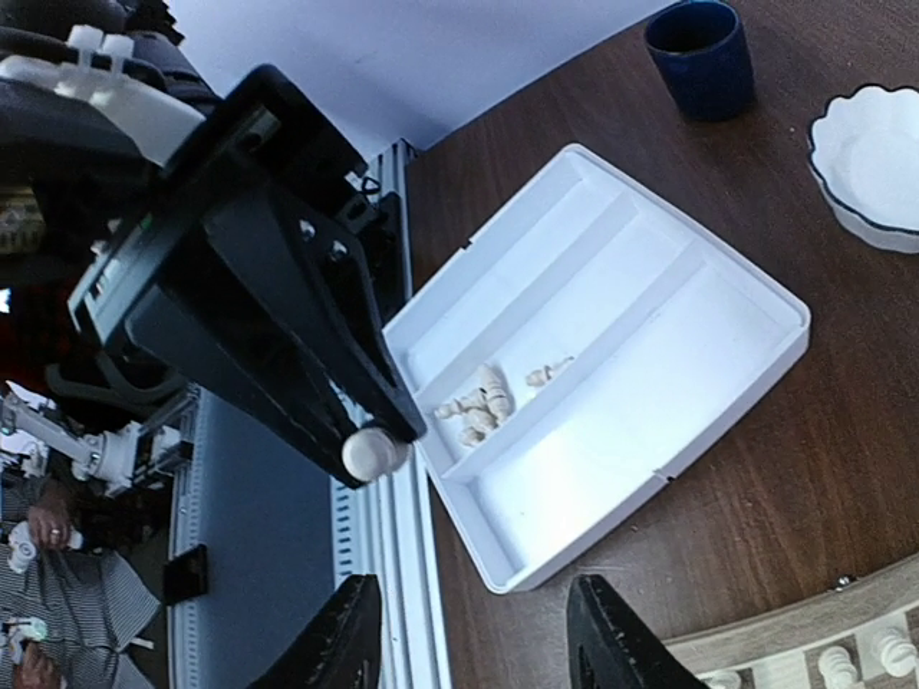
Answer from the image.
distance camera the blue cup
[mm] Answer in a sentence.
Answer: The depth is 337 millimeters.
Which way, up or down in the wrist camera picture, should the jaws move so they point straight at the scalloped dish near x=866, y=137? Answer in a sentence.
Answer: Head up to aim at the scalloped dish near x=866, y=137.
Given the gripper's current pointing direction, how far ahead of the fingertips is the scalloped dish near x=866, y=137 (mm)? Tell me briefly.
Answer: The scalloped dish near x=866, y=137: 250 millimeters.
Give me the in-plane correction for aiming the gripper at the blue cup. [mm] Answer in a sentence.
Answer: Move the gripper 190 millimeters to the right and 150 millimeters up.
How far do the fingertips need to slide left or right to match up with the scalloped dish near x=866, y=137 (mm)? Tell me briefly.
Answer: Best guess: 313 millimeters to the right.
